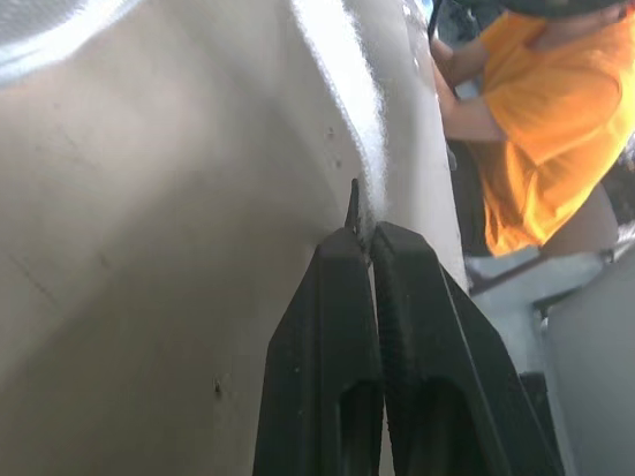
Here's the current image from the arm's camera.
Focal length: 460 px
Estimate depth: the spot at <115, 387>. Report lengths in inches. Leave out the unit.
2.8
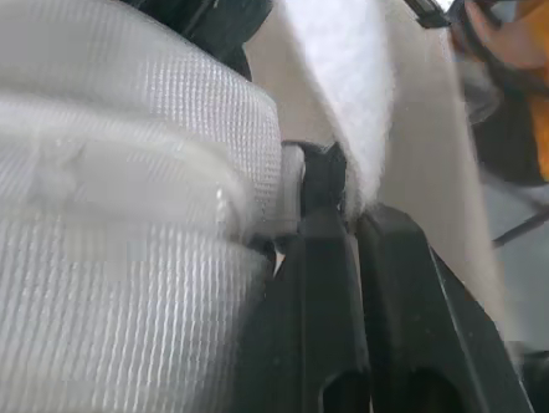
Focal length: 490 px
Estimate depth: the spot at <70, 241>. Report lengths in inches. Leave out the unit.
2.6
